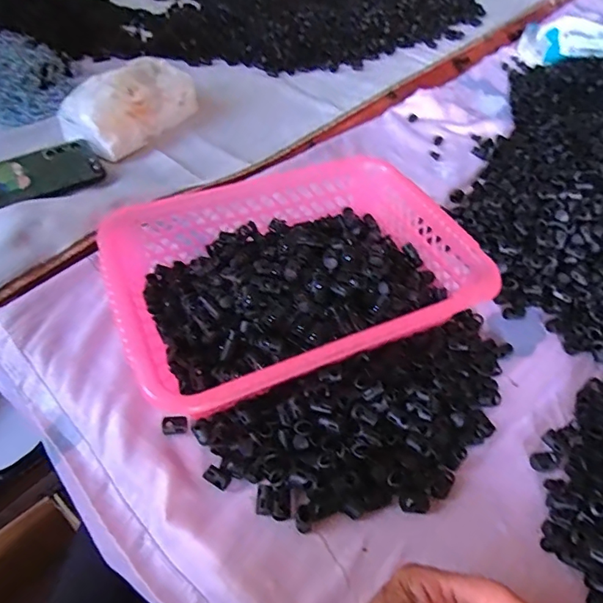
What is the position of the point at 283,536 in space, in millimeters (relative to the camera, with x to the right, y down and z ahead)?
(-13, 162, 328)

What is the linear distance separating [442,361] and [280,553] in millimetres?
203

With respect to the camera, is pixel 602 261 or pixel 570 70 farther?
pixel 570 70

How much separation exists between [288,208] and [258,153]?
0.574 ft

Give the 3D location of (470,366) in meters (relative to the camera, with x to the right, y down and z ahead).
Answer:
(0.148, 0.057, 0.421)

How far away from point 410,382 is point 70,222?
36.7cm

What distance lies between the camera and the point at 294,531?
33.0cm

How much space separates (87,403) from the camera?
38.3 cm

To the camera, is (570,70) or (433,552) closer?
(433,552)

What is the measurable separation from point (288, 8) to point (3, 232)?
0.656 metres

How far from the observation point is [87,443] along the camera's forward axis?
0.372 m

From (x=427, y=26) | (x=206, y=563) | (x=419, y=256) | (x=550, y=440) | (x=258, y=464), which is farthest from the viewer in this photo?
(x=427, y=26)

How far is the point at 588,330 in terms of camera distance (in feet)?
1.482

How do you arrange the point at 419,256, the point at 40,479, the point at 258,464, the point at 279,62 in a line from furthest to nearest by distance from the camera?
1. the point at 279,62
2. the point at 40,479
3. the point at 419,256
4. the point at 258,464

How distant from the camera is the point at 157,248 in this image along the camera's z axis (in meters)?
0.459

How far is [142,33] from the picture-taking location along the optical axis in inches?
32.08

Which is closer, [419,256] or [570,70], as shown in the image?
[419,256]

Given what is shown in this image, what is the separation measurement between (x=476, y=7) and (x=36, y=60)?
3.016ft

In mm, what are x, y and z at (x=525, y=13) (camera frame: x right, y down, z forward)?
(518, -668, 1123)

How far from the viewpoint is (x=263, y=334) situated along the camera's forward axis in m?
0.374

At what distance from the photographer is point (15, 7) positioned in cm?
72.9

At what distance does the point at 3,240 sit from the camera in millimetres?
456

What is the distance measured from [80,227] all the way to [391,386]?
348 mm
